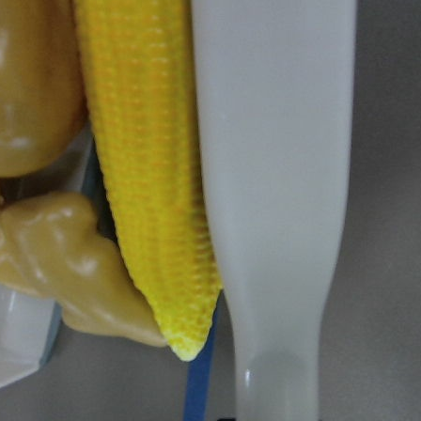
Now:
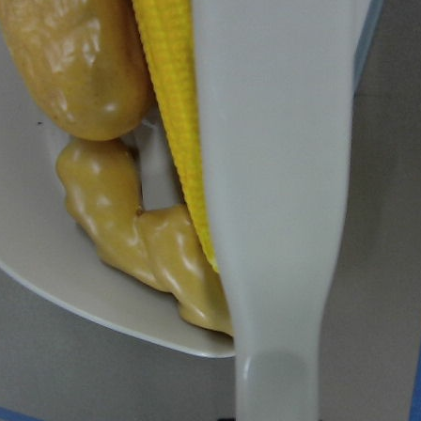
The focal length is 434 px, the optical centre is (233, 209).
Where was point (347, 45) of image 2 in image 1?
moved
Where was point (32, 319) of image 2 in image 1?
out of view
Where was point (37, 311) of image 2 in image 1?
out of view
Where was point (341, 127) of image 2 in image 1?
moved
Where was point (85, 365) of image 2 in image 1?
out of view
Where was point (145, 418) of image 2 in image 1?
out of view
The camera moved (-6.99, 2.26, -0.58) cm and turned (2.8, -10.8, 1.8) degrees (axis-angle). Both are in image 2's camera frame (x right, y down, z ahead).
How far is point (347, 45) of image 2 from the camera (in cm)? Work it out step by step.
In image 1: it moved, so can't triangulate
Depth ~ 10.0 cm
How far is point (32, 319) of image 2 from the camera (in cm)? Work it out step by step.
In image 1: out of view, so can't triangulate
Depth ~ 27.6 cm
